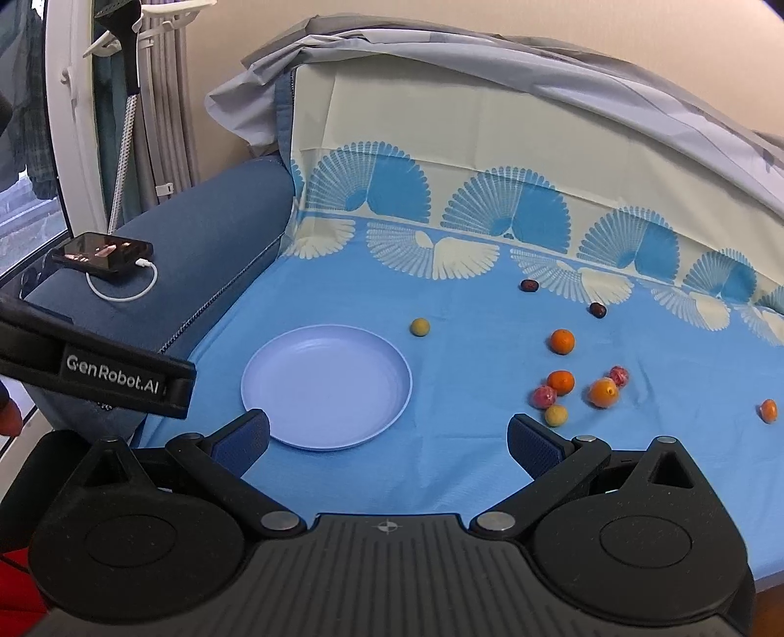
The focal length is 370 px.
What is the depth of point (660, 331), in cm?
52.7
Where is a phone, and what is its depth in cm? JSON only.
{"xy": [99, 255], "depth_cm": 34.3}
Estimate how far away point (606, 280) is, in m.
0.660
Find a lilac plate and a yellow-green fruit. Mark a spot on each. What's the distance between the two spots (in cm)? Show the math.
Lilac plate: at (328, 385), depth ≈ 42.9 cm
Yellow-green fruit: at (420, 326), depth ≈ 52.2 cm
Offset across the image ≈ 13.8 cm
Depth offset = 52.2 - 42.9 = 9.3 cm
Straight-line distance = sqrt(offset across the image^2 + depth offset^2) = sqrt(13.8^2 + 9.3^2) = 16.6 cm
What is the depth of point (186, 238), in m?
0.454
